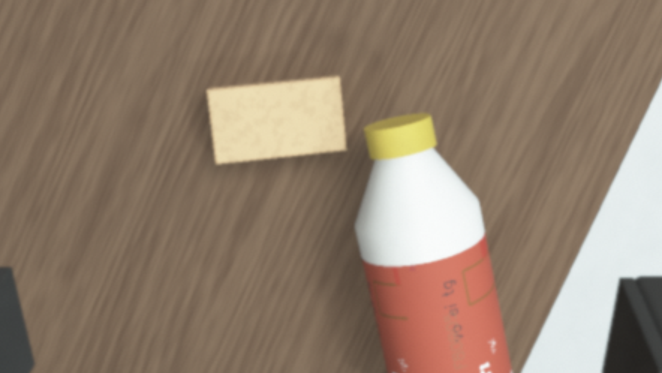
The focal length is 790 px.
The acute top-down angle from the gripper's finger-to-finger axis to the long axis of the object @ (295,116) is 6 deg.
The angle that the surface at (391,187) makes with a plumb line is 47 deg.
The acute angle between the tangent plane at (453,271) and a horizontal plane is 15 deg.
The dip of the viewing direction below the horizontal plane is 78 deg.
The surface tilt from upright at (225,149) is 90 deg.
